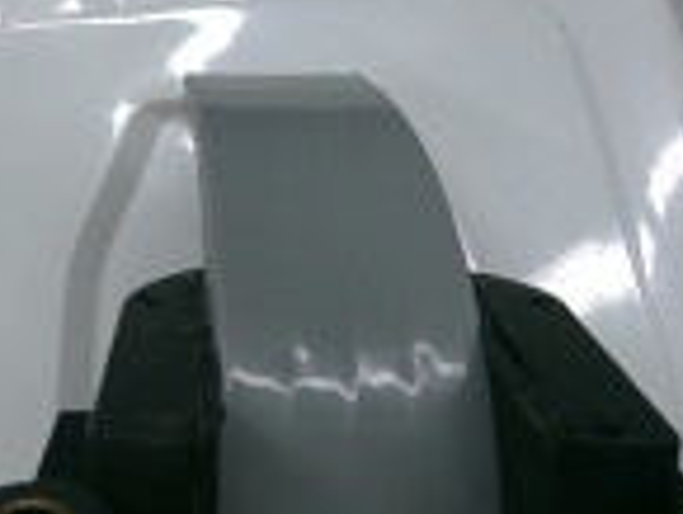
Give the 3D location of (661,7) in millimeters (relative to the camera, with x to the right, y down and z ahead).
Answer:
(63, -49, 211)

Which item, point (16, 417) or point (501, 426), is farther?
point (16, 417)

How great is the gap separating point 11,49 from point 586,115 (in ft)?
0.373

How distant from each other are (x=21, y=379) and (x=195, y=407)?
0.103 m

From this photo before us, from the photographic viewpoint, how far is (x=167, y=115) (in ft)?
0.649

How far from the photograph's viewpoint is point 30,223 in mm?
184

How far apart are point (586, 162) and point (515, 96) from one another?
0.063 feet

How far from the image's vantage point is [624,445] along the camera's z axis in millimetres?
75

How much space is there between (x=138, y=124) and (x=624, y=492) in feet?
0.461

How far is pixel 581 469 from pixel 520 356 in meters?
0.015

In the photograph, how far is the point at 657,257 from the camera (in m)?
0.182

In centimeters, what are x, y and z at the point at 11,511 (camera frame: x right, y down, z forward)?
(-2.3, 1.8, 6.8)

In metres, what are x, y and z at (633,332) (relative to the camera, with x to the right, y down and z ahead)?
(0.048, 0.013, 0.174)

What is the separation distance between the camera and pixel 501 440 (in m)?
0.085

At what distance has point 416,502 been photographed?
0.083 m

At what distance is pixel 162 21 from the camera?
0.683 ft

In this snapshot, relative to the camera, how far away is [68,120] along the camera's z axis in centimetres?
19.6

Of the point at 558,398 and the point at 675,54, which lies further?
the point at 675,54

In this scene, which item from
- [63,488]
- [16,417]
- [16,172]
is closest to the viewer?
[63,488]

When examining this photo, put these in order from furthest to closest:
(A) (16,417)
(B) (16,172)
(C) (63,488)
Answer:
(B) (16,172) → (A) (16,417) → (C) (63,488)

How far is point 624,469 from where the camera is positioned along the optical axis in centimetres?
7.5

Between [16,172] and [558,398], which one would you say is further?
[16,172]

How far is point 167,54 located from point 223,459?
0.452 ft
